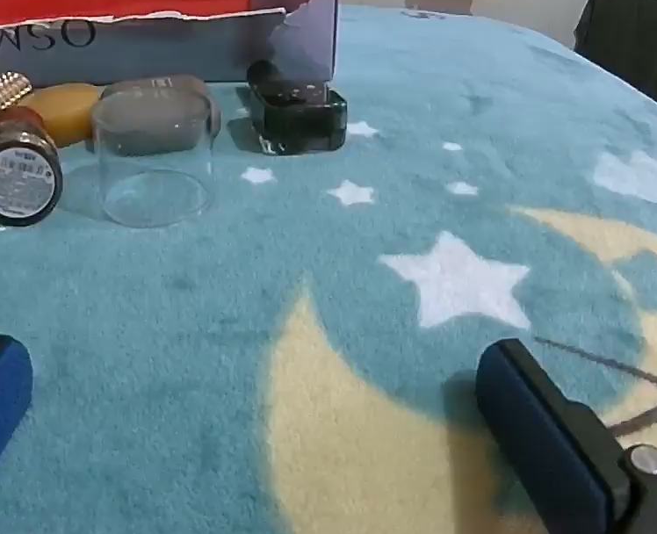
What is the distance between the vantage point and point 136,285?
13.8 centimetres

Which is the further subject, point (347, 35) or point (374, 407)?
point (347, 35)

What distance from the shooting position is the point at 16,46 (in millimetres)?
224

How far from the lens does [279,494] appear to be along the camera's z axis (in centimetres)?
9.6

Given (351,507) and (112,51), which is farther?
(112,51)

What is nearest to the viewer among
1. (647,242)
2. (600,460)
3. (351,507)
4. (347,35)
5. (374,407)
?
(600,460)

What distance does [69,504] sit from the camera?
86 millimetres

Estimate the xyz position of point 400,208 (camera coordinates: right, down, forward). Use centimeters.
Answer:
(2.4, -1.9, 18.1)

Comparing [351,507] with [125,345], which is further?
[125,345]

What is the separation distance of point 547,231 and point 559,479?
114 mm

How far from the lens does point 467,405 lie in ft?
0.383

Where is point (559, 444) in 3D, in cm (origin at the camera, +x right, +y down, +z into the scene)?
(3.9, 3.1, 8.2)

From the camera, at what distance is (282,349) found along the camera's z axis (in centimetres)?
12.6

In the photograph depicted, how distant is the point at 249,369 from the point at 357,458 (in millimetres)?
33

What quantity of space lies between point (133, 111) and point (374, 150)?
0.323 feet

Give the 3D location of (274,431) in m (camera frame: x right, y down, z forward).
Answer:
(-0.010, 0.034, 0.107)

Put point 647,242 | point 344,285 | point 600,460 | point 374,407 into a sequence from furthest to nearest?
point 647,242
point 344,285
point 374,407
point 600,460

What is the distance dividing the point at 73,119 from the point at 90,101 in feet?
0.039

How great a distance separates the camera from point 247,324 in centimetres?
13.1

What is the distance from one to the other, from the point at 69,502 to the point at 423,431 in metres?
0.072

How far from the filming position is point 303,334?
13.1cm

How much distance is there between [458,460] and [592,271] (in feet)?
0.287

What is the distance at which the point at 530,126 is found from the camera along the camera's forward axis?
10.13 inches
